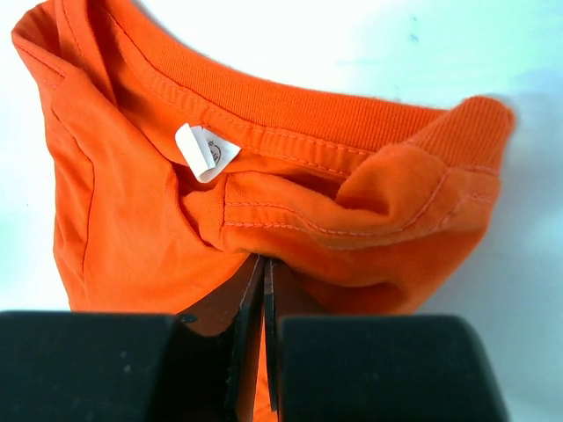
Prompt: Does the camera see the point at (351, 113) at a greater distance than the white label seen at (204, 151)? Reply YES or NO.
Response: NO

Prompt: Is the point at (225, 76) more distant from the camera than 30 cm? Reply YES or NO.
Response: NO

Prompt: From where the camera stands, is the point at (400, 195) or the collar seen at (290, 119) closer? Answer in a sentence.
Response: The nearer one is the point at (400, 195).

Prompt: What's the distance to the point at (58, 181) from the camera position? Answer in a sentence.
Response: The point at (58, 181) sits about 21.2 cm away.

Prompt: Can you measure the white label seen at (204, 151) to the collar seen at (290, 119)? Tell me briefly.
Response: Roughly 3.6 cm.

Prompt: closer to camera: the point at (18, 295) or the point at (29, 246)? Answer in a sentence.
Response: The point at (29, 246) is closer to the camera.

Prompt: What's the camera depth reading for the point at (386, 222)? Answer in a sentence.
Response: I'd estimate 10.2 cm.

Prompt: How far apart are the point at (225, 76) and the point at (400, 195) in real space, point to point? Answer in a sentence.
Response: That's roughly 8.2 cm.

